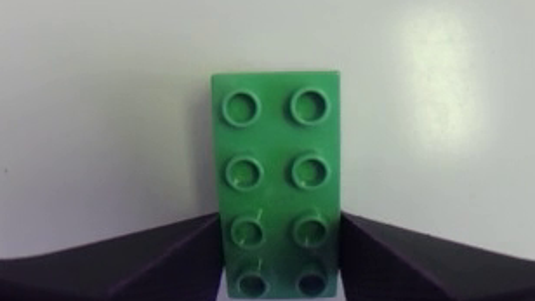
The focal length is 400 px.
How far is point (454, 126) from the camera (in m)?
0.123
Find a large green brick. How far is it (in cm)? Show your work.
Position in the image: (275, 173)
Opposite edges: (218, 186), (340, 183)
Span in the image = √((340 - 218)² + (186 - 183)²) = 122 px
Real span ≈ 3.2 cm
Distance from the camera = focal length × real span / span in the image = 400 × 3.2 / 122 = 10.5 cm
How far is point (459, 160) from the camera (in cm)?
12.3
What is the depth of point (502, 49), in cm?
12.3
